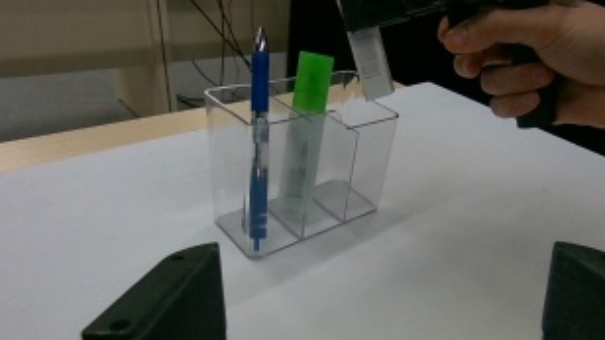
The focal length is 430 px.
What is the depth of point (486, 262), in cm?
32.8
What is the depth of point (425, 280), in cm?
30.4
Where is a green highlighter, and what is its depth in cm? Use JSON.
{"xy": [315, 65], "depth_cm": 29.2}
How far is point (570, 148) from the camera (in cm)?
53.9
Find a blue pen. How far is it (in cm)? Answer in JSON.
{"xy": [260, 61], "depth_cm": 27.4}
